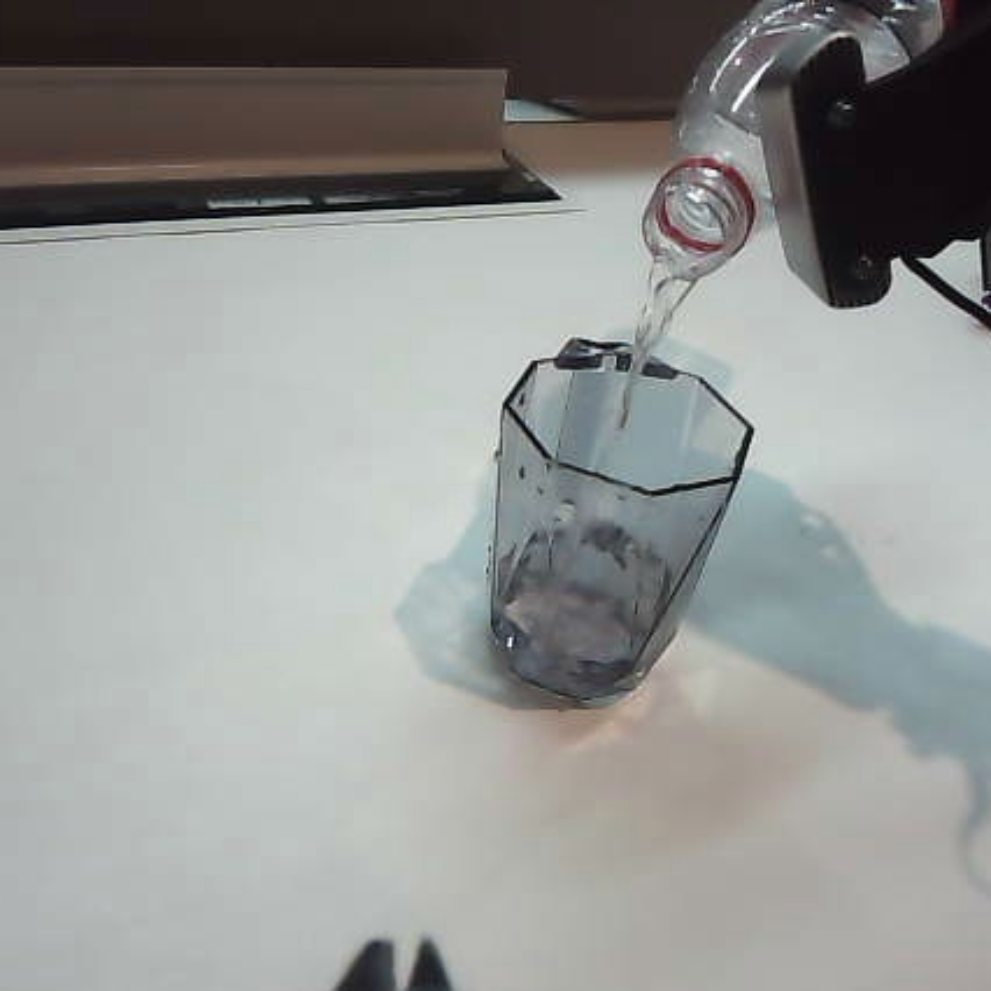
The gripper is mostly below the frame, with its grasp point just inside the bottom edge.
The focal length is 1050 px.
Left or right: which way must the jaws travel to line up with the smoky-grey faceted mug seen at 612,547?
Right.
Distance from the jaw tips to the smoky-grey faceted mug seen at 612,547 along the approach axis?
Around 22.9 centimetres.
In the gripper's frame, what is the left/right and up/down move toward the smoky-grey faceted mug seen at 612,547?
Right: 4.2 centimetres, down: 7.8 centimetres.
